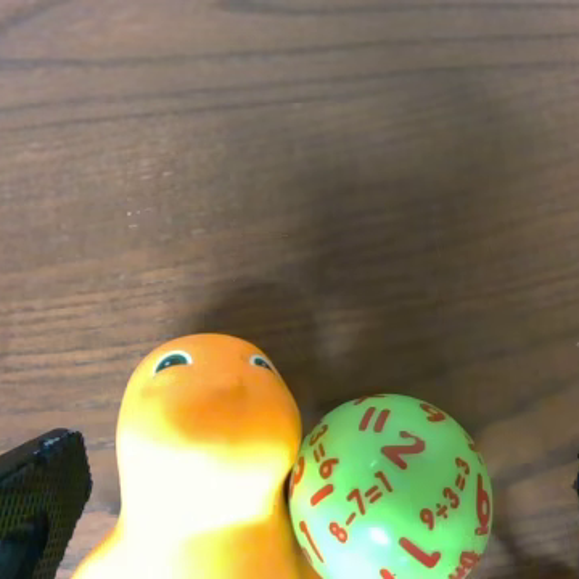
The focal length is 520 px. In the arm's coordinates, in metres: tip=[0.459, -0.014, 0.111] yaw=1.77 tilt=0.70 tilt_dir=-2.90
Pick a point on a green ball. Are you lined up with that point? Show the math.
Green ball: pixel (391, 504)
Spot straight below the gripper: (335, 460)
Error right in the image ≈ 0.015 m
Error up in the image ≈ -0.011 m
Image right, in the arm's axes = (cos(yaw), sin(yaw)) = (cos(1.77), sin(1.77)) = (-0.198, 0.980)
Image up, in the arm's axes = (-sin(yaw), cos(yaw)) = (-0.980, -0.198)
Move = error right · image right + error up · image up = 0.015 · (-0.198, 0.980) + (-0.011) · (-0.980, -0.198) = (0.008, 0.017) m
Target = tip + move = (0.459, -0.014) + (0.008, 0.017) = (0.467, 0.003) m
Length of the move = √(0.008² + 0.017²) = 0.019 m
Lined up (within 0.02 m)? 0.019 < 0.02, so yes
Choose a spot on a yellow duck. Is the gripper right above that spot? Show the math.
Yellow duck: pixel (209, 418)
Spot straight below the gripper: (335, 460)
Error right in the image ≈ -0.038 m
Error up in the image ≈ 0.011 m
Image right, in the arm's axes = (cos(yaw), sin(yaw)) = (cos(1.77), sin(1.77)) = (-0.198, 0.980)
Image up, in the arm's axes = (-sin(yaw), cos(yaw)) = (-0.980, -0.198)
Move = error right · image right + error up · image up = -0.038 · (-0.198, 0.980) + 0.011 · (-0.980, -0.198) = (-0.003, -0.039) m
Target = tip + move = (0.459, -0.014) + (-0.003, -0.039) = (0.456, -0.053) m
Length of the move = √((-0.003)² + (-0.039)²) = 0.039 m
Lined up (within 0.02 m)? 0.039 ≥ 0.02, so no
